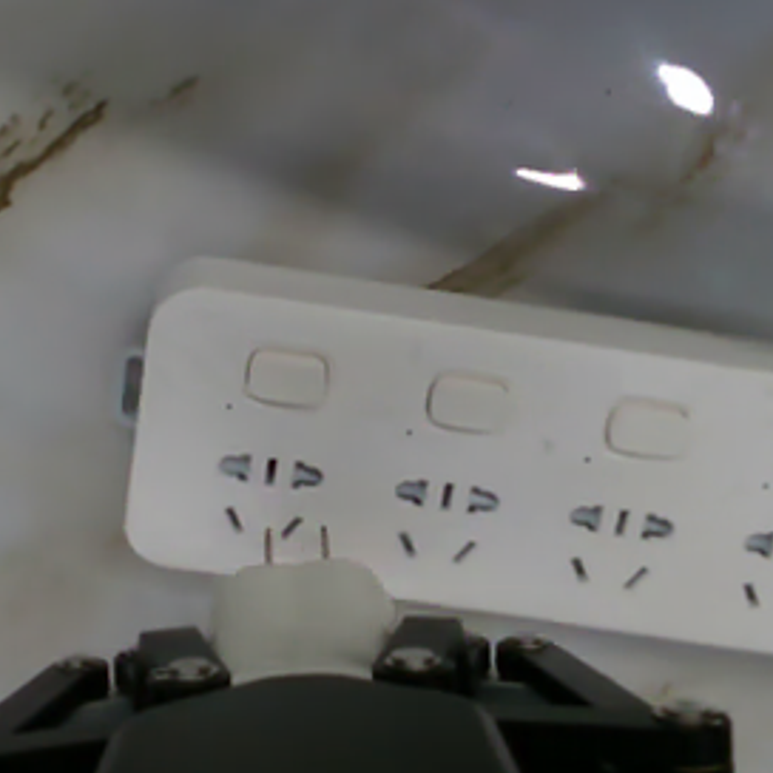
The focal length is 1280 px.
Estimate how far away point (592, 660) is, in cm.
35.4
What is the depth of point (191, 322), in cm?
28.9
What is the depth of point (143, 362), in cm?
32.3
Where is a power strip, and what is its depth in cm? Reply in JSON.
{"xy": [572, 467], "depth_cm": 30.1}
